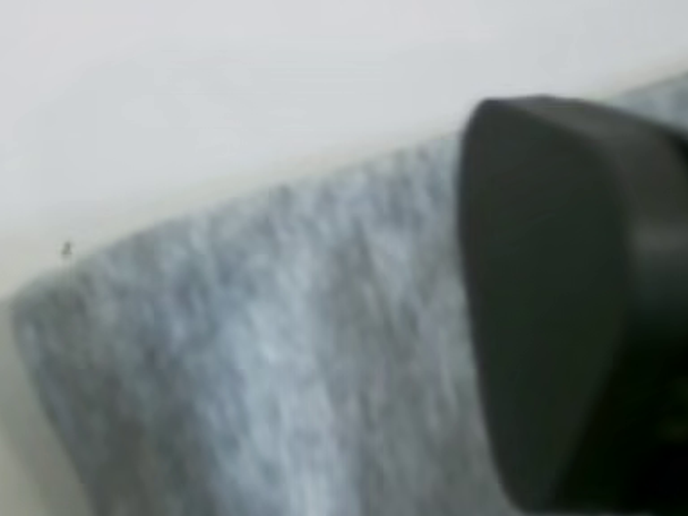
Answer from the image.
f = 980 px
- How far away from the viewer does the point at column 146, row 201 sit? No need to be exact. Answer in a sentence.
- Seen from the camera, the point at column 146, row 201 lies at a depth of 189 millimeters.
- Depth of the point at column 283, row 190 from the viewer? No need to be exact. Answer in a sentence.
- The point at column 283, row 190 sits 186 millimeters from the camera.
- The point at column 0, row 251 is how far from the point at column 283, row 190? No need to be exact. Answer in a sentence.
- Measured in 3D, the distance from the point at column 283, row 190 to the point at column 0, row 251 is 60 millimeters.
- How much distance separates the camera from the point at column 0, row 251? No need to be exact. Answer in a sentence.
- The point at column 0, row 251 has a depth from the camera of 191 millimeters.
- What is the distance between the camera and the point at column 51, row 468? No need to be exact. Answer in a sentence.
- The point at column 51, row 468 is at a depth of 187 millimeters.
